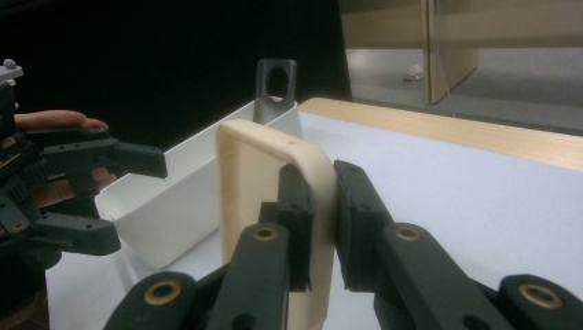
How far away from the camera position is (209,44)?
41.60 inches

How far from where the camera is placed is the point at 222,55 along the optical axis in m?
1.096

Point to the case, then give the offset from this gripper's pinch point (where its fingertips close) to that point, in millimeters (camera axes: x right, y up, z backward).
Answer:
(264, 179), offset (-20, 1, -10)

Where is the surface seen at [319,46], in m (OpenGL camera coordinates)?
(0.129, 0.539, -1.353)

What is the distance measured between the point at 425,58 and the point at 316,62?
28.64 inches

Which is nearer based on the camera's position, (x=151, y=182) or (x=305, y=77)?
(x=151, y=182)

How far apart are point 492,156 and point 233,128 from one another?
357 mm

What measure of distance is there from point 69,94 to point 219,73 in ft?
1.545

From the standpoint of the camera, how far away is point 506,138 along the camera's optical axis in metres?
0.411

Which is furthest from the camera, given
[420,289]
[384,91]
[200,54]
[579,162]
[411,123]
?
[384,91]

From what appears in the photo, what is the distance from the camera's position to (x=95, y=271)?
39.2 centimetres

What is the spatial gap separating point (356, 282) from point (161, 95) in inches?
42.13

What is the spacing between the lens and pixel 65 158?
0.746ft

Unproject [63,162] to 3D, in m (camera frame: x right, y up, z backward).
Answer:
(-0.174, 0.001, -0.227)

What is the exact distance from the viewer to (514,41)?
1.370 m

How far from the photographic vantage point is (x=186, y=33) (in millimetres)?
1001

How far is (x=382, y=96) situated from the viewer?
2108 mm

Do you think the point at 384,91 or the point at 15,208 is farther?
the point at 384,91
